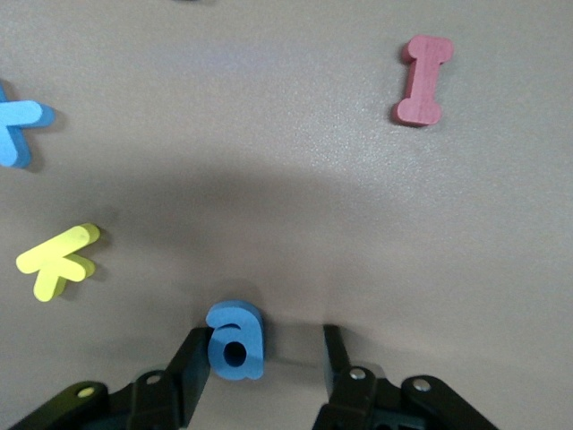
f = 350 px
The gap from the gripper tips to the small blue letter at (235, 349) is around 0.6in.
